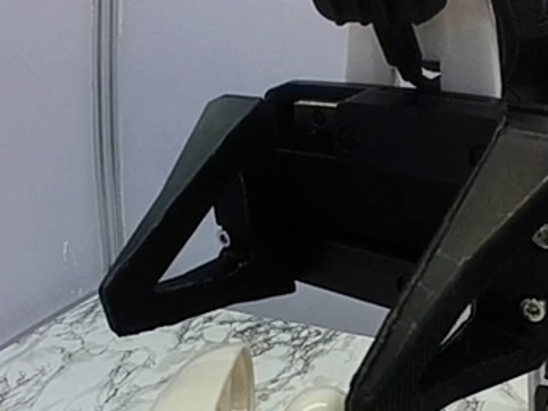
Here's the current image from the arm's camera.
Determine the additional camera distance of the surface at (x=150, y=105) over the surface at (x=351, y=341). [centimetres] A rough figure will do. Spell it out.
Fifteen centimetres
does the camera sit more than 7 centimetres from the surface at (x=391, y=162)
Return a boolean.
True
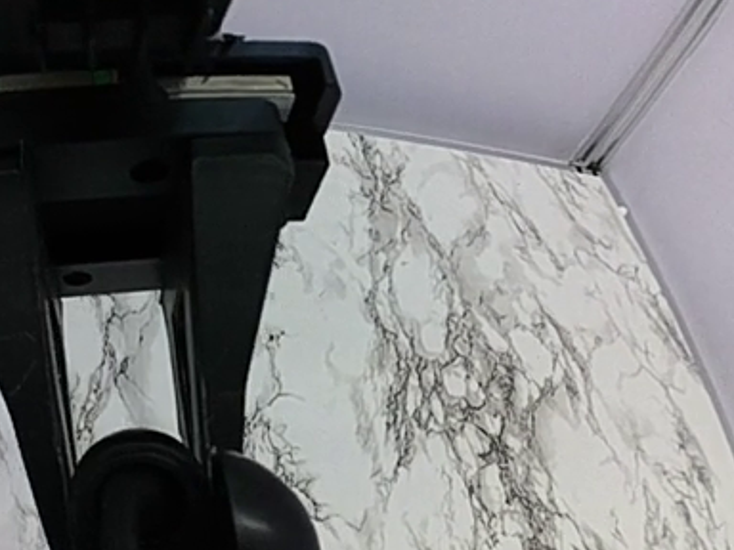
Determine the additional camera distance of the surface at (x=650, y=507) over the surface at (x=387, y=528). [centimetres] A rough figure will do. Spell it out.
Ten centimetres
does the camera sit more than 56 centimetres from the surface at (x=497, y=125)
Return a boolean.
True
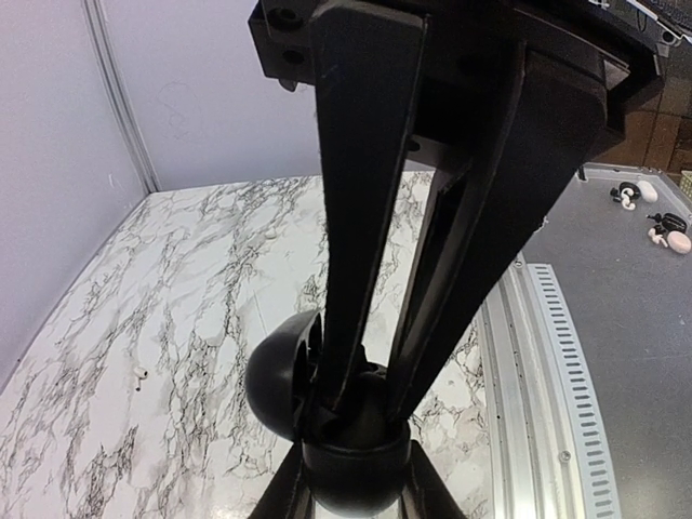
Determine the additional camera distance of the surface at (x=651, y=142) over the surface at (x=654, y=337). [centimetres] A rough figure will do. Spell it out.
One hundred sixty-six centimetres
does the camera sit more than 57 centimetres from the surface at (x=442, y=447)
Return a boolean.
False
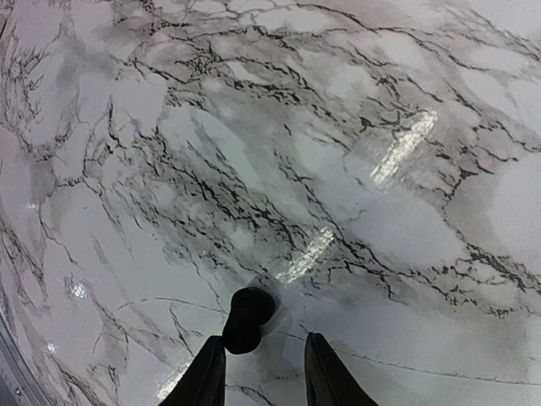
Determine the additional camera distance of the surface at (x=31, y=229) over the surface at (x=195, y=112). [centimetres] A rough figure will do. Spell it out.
Four centimetres
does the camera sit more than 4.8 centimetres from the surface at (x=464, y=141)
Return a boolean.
True
